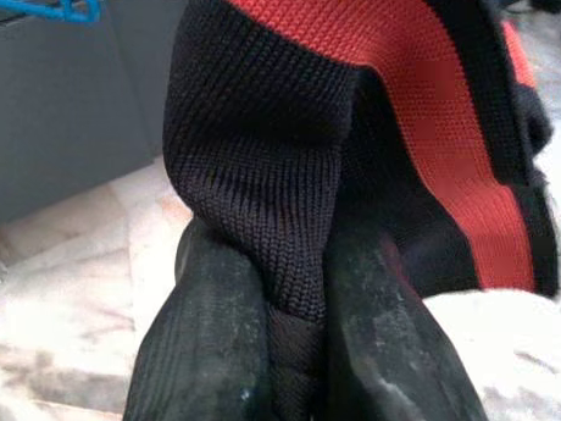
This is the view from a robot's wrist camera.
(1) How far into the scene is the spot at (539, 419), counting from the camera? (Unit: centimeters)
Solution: approx. 78.4 centimeters
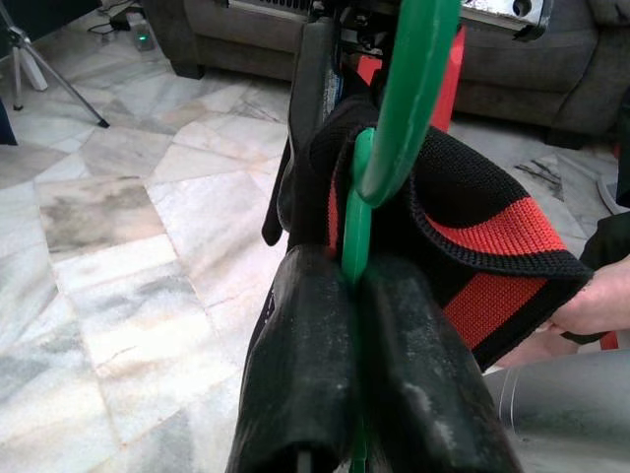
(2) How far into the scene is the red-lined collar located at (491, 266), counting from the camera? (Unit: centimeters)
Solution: approx. 9.0 centimeters
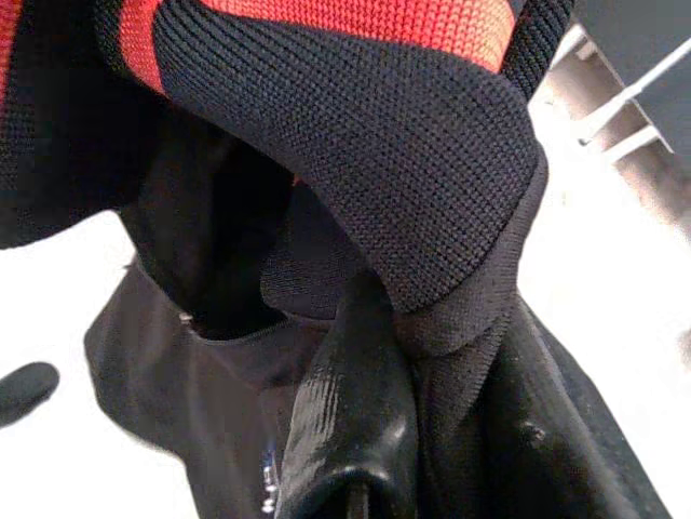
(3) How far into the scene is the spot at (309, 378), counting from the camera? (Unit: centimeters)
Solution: approx. 6.4 centimeters
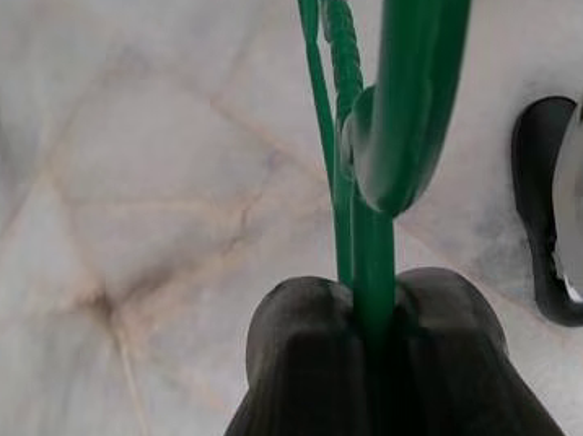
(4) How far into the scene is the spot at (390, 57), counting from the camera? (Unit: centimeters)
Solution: approx. 6.2 centimeters
